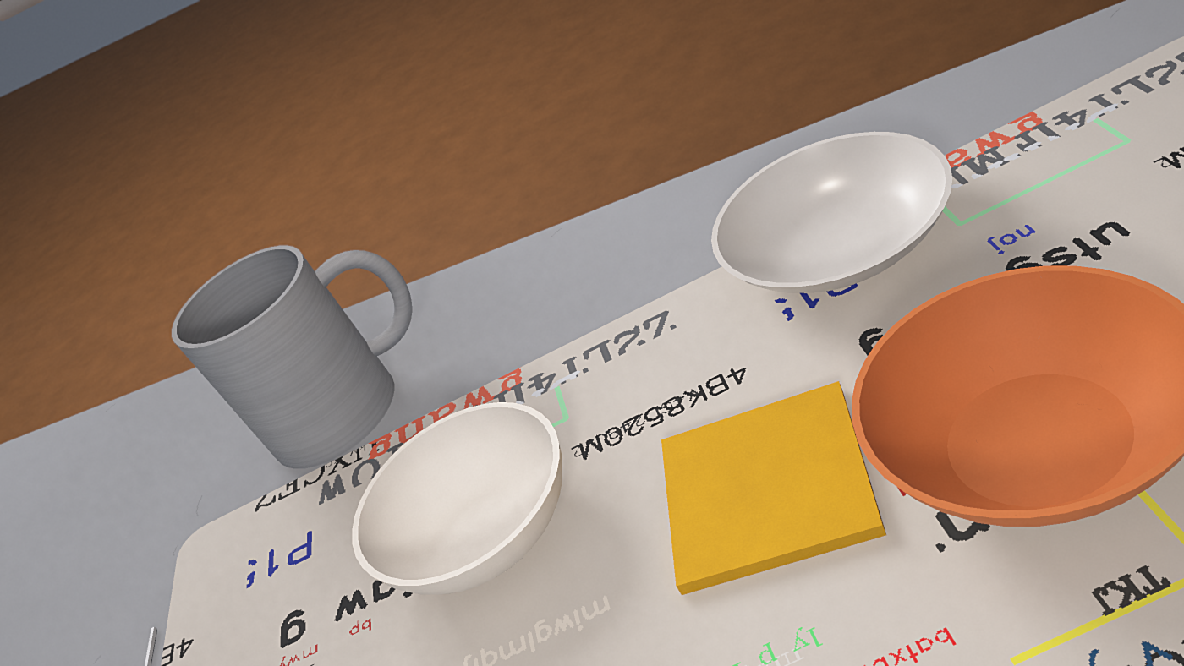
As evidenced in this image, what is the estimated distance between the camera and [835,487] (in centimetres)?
42.6

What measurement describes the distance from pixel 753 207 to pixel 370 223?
1.98 metres

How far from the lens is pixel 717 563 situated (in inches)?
16.62

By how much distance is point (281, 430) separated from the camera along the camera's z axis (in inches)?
22.81

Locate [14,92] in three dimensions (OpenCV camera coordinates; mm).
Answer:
(-2656, -1107, 5069)

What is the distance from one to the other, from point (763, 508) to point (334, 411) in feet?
0.83

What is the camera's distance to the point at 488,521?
1.631 ft

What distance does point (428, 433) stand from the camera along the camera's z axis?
1.701ft

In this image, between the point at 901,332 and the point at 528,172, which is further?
the point at 528,172

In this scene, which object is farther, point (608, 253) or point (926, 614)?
point (608, 253)

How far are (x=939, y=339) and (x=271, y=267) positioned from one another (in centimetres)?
35.8

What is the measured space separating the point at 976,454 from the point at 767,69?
6.242 ft

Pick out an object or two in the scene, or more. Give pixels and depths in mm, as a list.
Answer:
- tile (767, 489): 439 mm

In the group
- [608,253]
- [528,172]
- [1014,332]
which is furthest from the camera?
[528,172]

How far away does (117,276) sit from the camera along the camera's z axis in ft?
9.37

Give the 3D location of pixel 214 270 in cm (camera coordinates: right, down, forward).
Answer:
(-89.9, -14.8, 262.2)

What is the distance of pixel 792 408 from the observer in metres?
0.47

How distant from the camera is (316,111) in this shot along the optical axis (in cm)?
315.5
